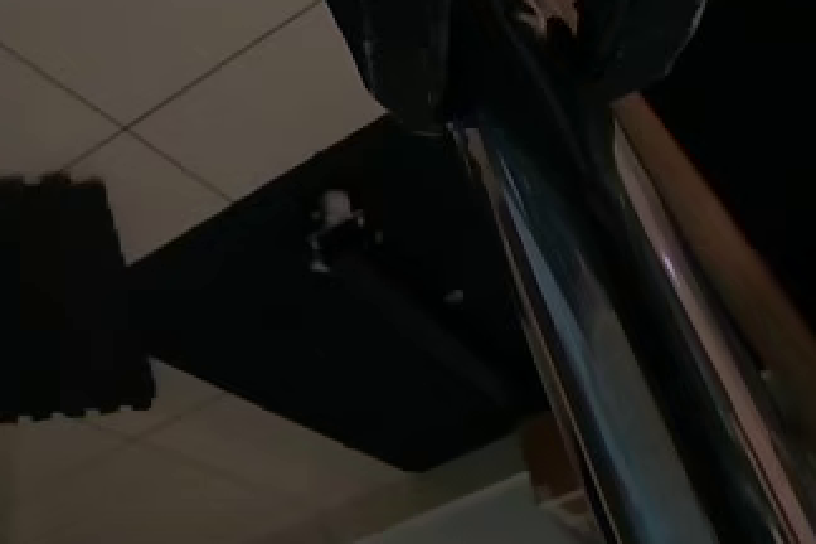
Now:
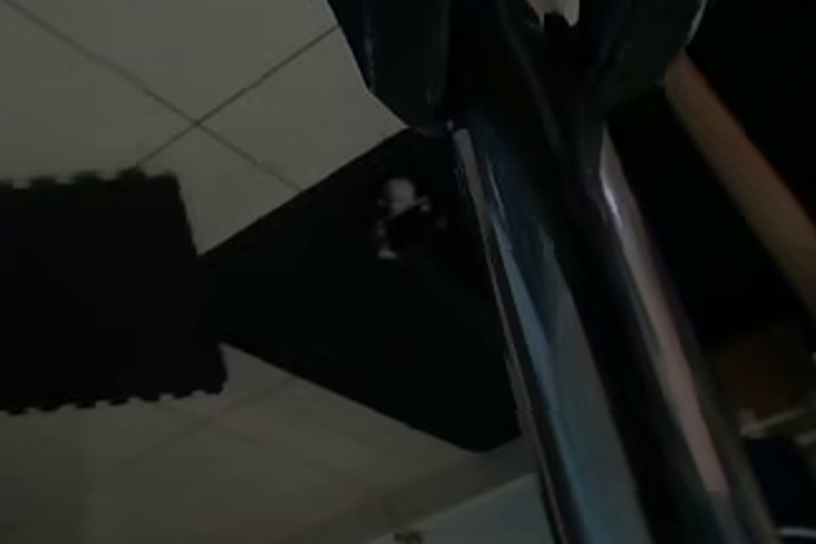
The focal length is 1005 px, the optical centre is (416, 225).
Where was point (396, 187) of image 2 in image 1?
[332, 199]
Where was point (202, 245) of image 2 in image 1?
[130, 255]
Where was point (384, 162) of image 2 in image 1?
[318, 174]
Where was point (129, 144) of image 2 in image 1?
[55, 148]
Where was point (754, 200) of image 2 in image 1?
[690, 217]
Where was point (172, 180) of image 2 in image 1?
[99, 186]
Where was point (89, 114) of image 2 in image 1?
[12, 116]
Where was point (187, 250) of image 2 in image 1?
[115, 260]
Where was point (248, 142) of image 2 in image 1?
[179, 149]
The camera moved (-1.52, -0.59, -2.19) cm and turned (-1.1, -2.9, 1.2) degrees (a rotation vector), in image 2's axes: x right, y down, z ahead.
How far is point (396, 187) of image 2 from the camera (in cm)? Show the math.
In image 1: (332, 199)
Lens distortion: small
Corrected for the turn = (332, 199) rotated by (1.1, 2.9, -1.2) degrees = (382, 181)
Parallax in x = 382 − 396 = -14 px
Pixels from centre = 382 − 416 = -34 px
Depth = (focal length × move right − pixels from centre × move ahead) ÷ parallax = (1005 × (-1.52) − (-34) × (-2.19)) ÷ (-14) = (-1527.6 − 74.46) ÷ (-14) = -1602.06 ÷ (-14) = 114.4 cm
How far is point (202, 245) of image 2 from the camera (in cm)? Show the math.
In image 1: (130, 255)
Lens distortion: small
Corrected for the turn = (130, 255) rotated by (1.1, 2.9, -1.2) degrees = (185, 241)
Parallax in x = 185 − 202 = -17 px
Pixels from centre = 185 − 416 = -231 px
Depth = (focal length × move right − pixels from centre × move ahead) ÷ parallax = (1005 × (-1.52) − (-231) × (-2.19)) ÷ (-17) = (-1527.6 − 505.89) ÷ (-17) = -2033.49 ÷ (-17) = 119.6 cm
